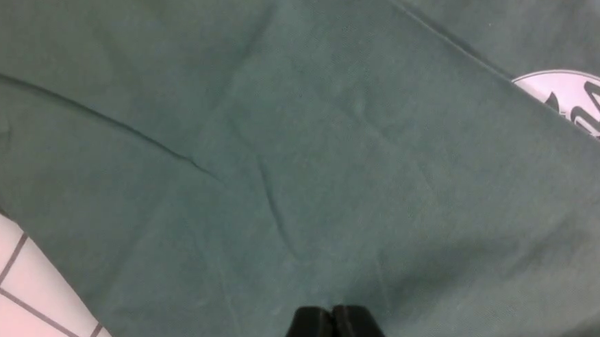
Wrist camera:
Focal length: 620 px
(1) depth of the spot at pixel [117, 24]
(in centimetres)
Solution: 26.7 cm or so.
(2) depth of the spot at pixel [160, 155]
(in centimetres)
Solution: 26.8 cm or so.
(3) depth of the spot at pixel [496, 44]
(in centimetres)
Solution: 25.8 cm or so.
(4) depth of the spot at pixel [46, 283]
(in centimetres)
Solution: 27.7 cm or so.
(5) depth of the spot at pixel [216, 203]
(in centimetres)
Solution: 26.7 cm or so.
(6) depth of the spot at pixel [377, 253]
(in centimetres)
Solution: 26.3 cm or so.
